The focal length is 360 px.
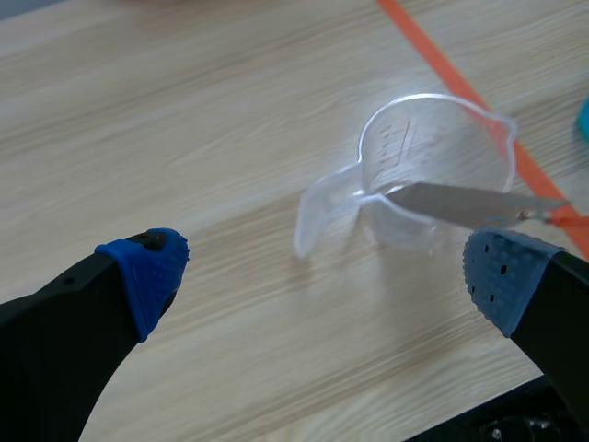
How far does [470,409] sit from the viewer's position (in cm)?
24.0

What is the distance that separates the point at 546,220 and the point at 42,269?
1.386 ft

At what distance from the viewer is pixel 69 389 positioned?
0.070 metres

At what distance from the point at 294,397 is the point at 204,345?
0.252 feet

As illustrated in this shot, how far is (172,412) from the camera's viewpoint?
254mm

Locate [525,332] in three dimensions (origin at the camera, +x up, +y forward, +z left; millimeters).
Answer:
(-26, 89, -57)

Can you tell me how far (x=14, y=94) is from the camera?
0.400 meters

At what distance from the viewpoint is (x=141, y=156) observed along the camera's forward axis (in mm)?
350

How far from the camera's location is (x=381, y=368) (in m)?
0.255

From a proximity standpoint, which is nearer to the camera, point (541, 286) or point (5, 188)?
point (541, 286)

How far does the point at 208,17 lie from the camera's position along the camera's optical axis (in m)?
0.427

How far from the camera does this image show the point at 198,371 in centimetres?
26.4

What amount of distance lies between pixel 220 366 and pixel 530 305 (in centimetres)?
22.7

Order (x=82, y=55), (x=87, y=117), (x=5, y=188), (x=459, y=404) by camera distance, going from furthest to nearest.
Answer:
(x=82, y=55) > (x=87, y=117) > (x=5, y=188) > (x=459, y=404)

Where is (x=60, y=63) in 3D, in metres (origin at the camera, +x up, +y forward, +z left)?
(0.192, 0.416, 0.275)

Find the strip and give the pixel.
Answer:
(469, 203)

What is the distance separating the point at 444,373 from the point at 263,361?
0.127 m

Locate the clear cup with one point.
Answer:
(433, 166)

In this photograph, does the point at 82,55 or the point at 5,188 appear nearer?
the point at 5,188
